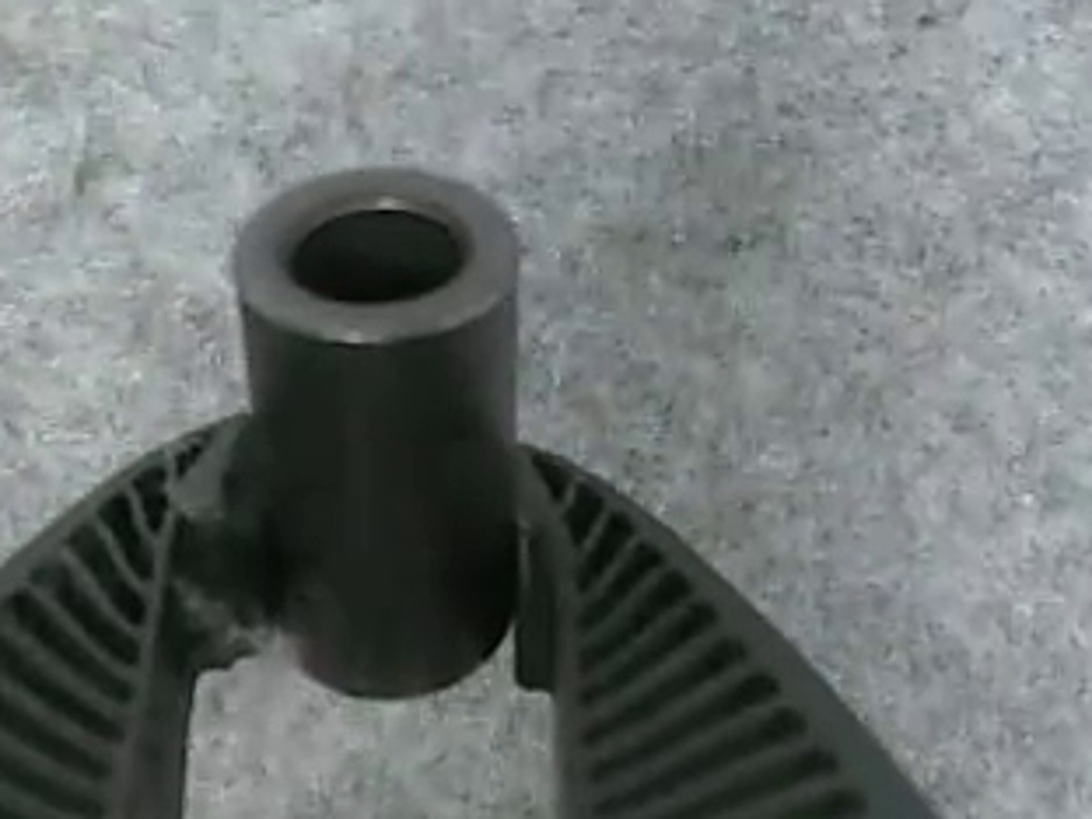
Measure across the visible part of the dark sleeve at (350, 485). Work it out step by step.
Physical span ≈ 4.2 cm
Edges: (350, 169), (350, 694)
Span in the image = 694 - 169 = 525 px
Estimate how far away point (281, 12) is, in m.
0.281
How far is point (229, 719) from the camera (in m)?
0.233
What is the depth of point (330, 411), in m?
0.110
